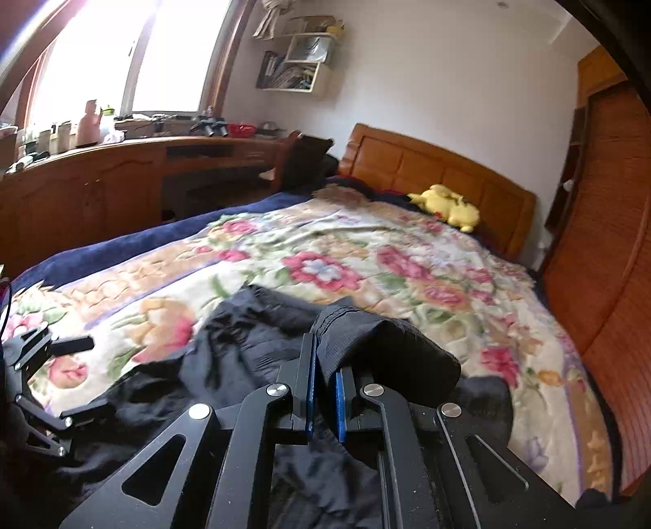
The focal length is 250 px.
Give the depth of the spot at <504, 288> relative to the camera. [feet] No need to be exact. 3
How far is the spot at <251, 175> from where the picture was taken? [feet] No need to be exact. 5
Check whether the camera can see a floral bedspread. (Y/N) Y
